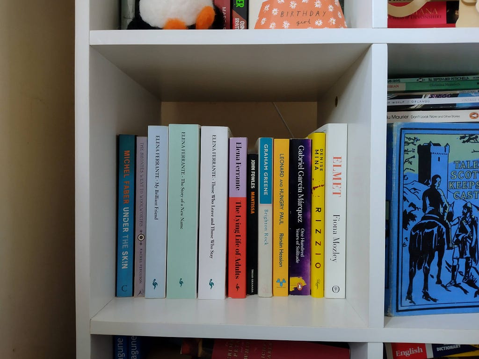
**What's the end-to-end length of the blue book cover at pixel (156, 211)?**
20.9 cm

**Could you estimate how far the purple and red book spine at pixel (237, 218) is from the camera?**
57.2 cm

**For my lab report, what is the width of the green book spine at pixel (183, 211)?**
3.7 cm

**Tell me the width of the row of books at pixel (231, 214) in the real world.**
27.8 cm

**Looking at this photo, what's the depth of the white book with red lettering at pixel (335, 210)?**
56.9 cm

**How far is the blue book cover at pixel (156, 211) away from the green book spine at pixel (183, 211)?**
3.4 cm

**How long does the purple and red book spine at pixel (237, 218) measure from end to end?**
19.6 cm

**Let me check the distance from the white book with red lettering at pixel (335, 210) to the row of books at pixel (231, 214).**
12.7 cm

